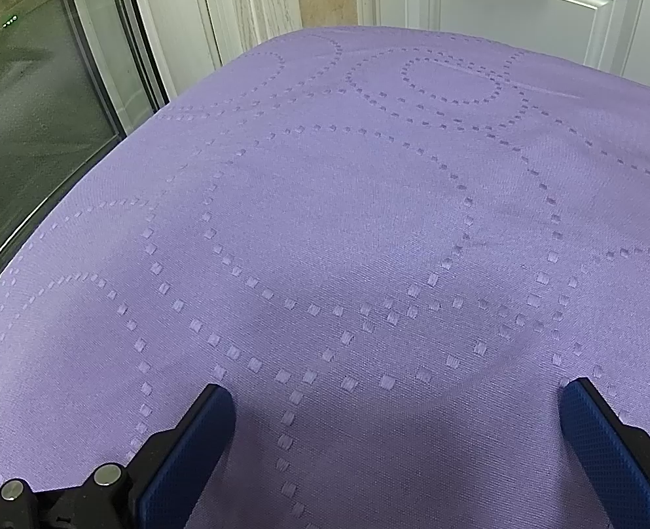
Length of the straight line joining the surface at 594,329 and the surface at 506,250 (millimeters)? About 42 mm
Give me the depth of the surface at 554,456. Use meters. About 0.09 m
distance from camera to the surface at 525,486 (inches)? About 3 in
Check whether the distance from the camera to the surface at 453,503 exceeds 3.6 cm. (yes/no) Yes
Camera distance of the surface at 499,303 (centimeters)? About 12 cm
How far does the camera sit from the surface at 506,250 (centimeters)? About 13 cm
